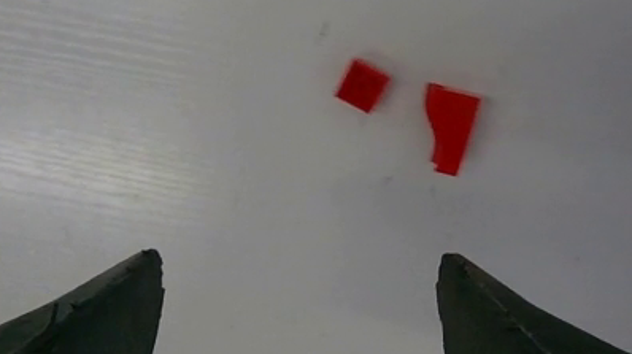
How much left-right adjustment before the fingers are lined up with the small red lego? Give it in centimetres.
2.1 centimetres to the right
What's the remaining forward stroke to the small red lego? Give it in centimetres.
10.3 centimetres
